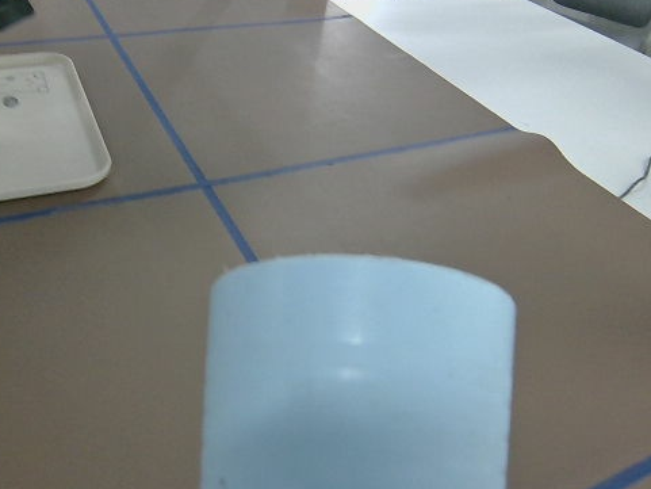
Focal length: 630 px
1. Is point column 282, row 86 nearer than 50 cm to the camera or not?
No
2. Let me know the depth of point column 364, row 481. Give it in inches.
Roughly 4.1 in.
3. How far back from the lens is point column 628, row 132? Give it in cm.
I'd say 104.7 cm.
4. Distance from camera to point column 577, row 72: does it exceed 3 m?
No
